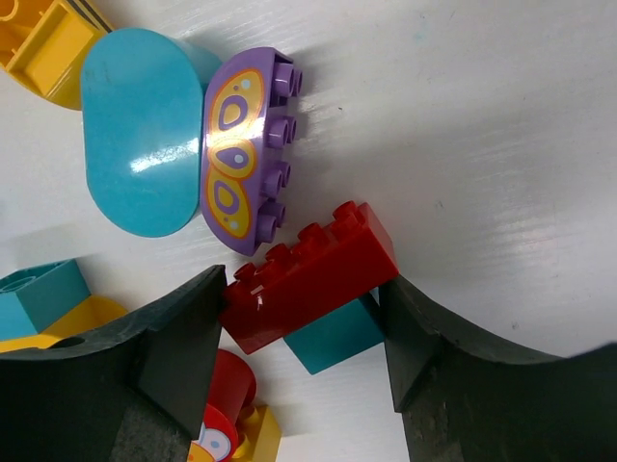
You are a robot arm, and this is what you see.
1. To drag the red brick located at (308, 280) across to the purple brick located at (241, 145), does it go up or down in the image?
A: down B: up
B
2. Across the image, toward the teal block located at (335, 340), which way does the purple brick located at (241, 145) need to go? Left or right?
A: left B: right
B
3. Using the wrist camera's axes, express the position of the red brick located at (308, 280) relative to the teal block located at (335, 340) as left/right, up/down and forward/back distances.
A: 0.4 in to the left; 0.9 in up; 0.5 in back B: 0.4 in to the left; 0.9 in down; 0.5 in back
A
